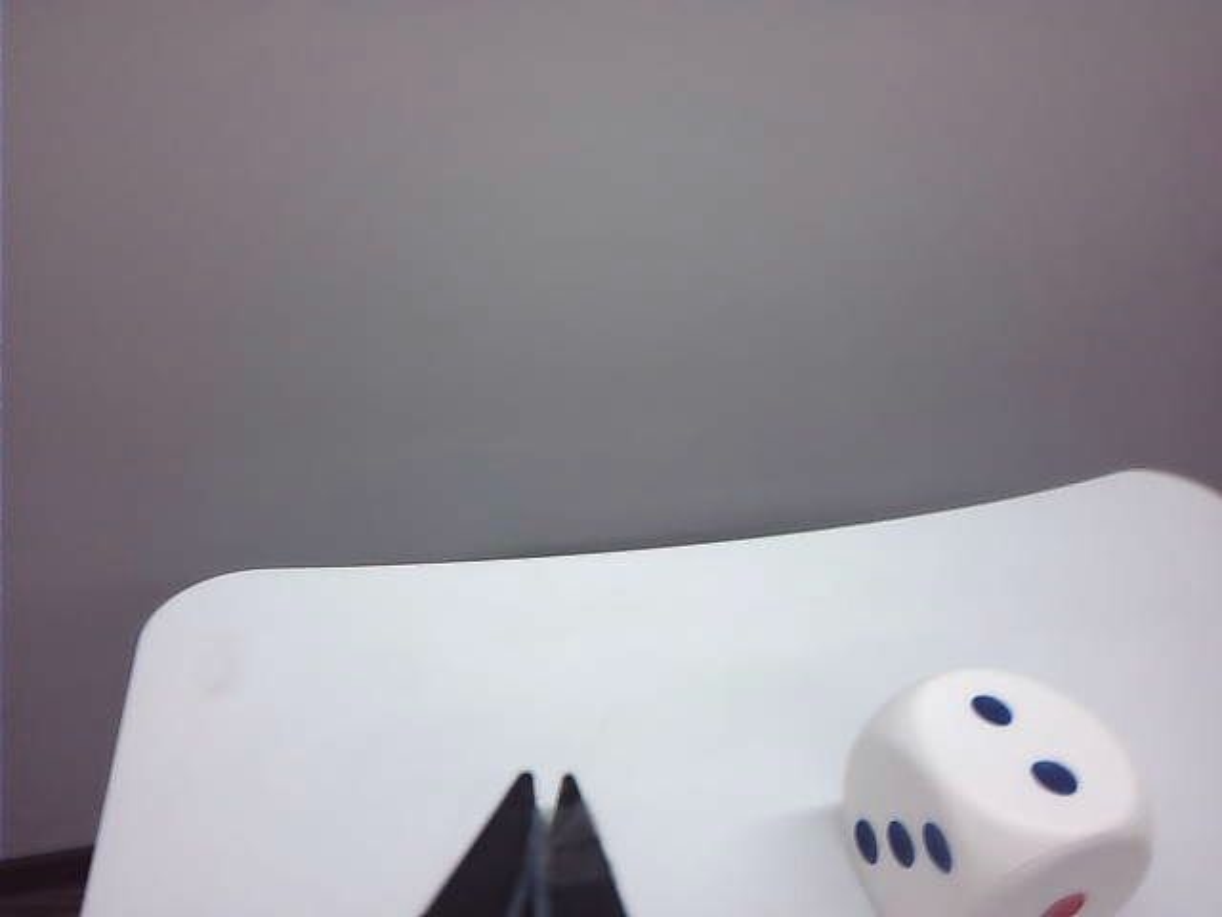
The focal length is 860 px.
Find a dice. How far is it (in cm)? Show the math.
Location: (993, 799)
Endpoints: (842, 792), (1140, 792)
Apparent span = 1140 - 842 = 298 px
Physical span ≈ 10.7 cm
Distance from the camera = focal length * physical span / apparent span = 860 * 10.7 / 298 = 30.9 cm
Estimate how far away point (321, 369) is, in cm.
77.3
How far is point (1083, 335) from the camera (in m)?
1.000
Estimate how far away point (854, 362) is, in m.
0.929
